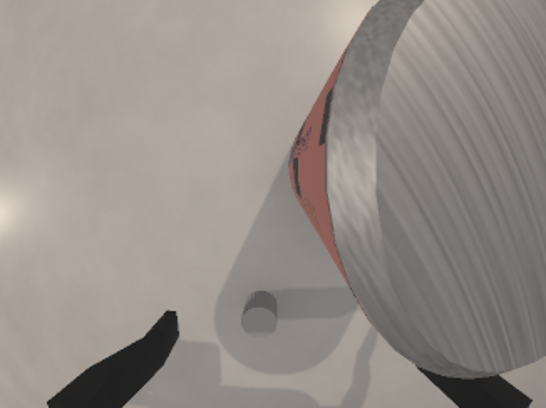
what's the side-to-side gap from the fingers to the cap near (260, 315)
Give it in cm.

Lining my fingers up with the cap near (260, 315) takes a sideways move of 1.5 centimeters left.

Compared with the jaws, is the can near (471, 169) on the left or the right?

The lateral correction needed for the can near (471, 169) is to the right.

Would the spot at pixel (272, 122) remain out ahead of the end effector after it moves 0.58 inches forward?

Yep

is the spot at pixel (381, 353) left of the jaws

Nope

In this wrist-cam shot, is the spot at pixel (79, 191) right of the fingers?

Nope

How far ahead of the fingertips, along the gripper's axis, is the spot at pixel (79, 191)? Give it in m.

Moving straight along its axis, the tool tip reaches the level of the spot at pixel (79, 191) after 0.029 meters.

